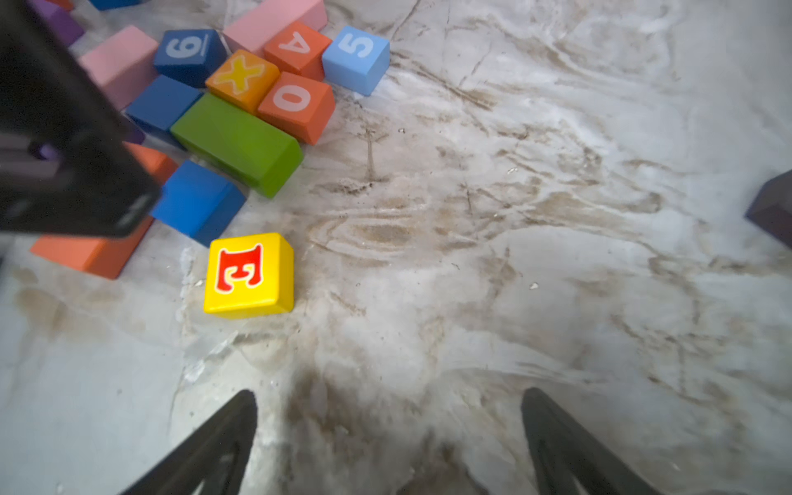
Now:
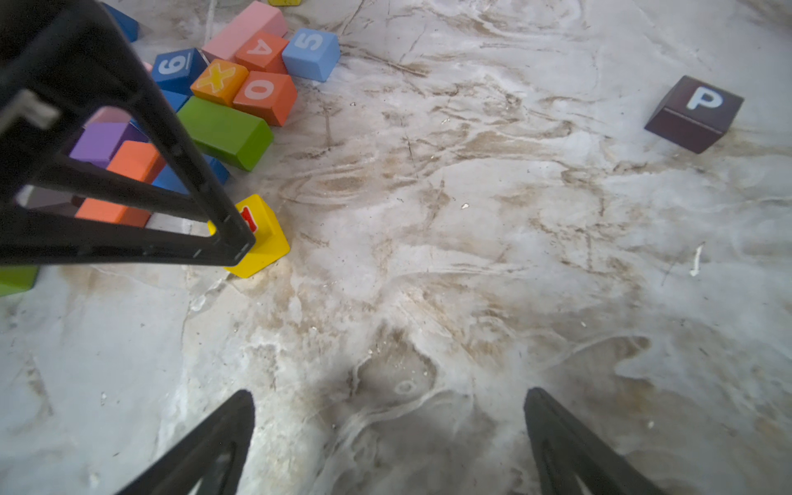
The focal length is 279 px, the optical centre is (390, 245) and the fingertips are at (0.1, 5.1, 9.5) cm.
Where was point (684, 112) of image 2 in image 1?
out of view
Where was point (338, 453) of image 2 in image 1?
out of view
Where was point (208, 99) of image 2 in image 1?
[227, 101]
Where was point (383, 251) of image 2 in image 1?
[432, 332]
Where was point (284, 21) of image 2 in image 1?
[324, 11]
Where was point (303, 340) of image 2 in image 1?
[328, 442]
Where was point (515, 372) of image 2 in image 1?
out of view
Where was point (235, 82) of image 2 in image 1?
[262, 84]
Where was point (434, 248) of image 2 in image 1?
[496, 337]
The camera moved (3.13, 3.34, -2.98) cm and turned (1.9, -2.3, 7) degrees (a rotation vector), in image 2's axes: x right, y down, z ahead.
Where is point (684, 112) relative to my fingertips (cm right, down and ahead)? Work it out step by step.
Same point in image 1: out of view, so can't triangulate
Depth ≈ 14.7 cm
Right of the camera ≈ 15.6 cm
Down from the camera ≈ -6.6 cm
Offset = (right, down, depth) − fingertips = (15.6, -6.6, 14.7) − (0.1, 5.1, 9.5) = (15.5, -11.7, 5.2) cm
Between the fingers? no
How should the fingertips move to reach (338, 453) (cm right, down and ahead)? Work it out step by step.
Same point in image 1: out of view, so can't triangulate
Depth ≈ 11.7 cm
Right of the camera ≈ -2.2 cm
Down from the camera ≈ 8.2 cm
Offset = (right, down, depth) − fingertips = (-2.2, 8.2, 11.7) − (0.1, 5.1, 9.5) = (-2.3, 3.1, 2.2) cm
Between the fingers? no
